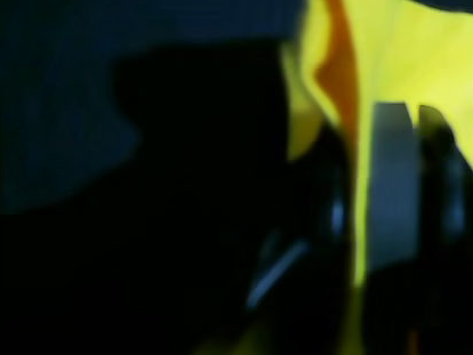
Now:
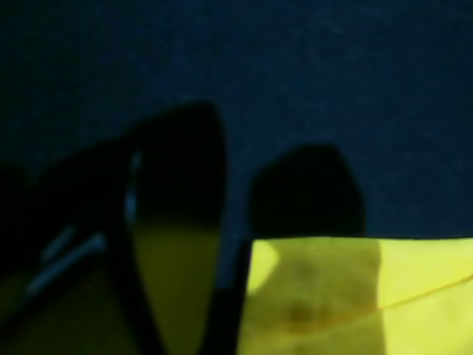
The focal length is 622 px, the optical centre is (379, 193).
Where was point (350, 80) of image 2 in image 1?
out of view
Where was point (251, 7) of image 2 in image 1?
out of view
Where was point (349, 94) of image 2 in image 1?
out of view
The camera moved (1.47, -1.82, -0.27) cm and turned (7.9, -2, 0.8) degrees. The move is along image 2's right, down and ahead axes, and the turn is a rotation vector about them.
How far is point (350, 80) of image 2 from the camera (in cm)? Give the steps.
Same point in image 1: out of view, so can't triangulate
Depth: about 18.9 cm
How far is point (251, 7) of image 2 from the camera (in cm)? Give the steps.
Same point in image 1: out of view, so can't triangulate
Depth: about 18.6 cm
